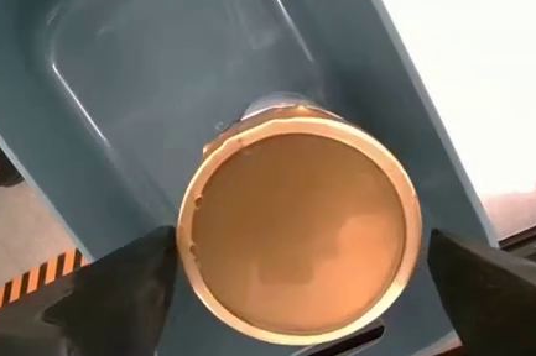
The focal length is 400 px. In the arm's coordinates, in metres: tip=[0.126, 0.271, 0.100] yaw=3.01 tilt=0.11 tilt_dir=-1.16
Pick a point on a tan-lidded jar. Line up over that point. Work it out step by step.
Tan-lidded jar: pixel (296, 234)
Going straight down, the gripper lands at: (307, 242)
Offset right in the image ≈ -0.003 m
Offset up in the image ≈ 0.006 m
Image right, in the arm's axes = (cos(yaw), sin(yaw)) = (cos(3.01), sin(3.01)) = (-0.991, 0.131)
Image up, in the arm's axes = (-sin(yaw), cos(yaw)) = (-0.131, -0.991)
Move = offset right × image right + offset up × image up = -0.003 × (-0.991, 0.131) + 0.006 × (-0.131, -0.991) = (0.002, -0.006) m
Target = tip + move = (0.126, 0.271) + (0.002, -0.006) = (0.128, 0.265) m
Length of the move = √(0.002² + (-0.006)²) = 0.006 m
Lined up already (within 0.02 m)? 0.006 < 0.02, so yes
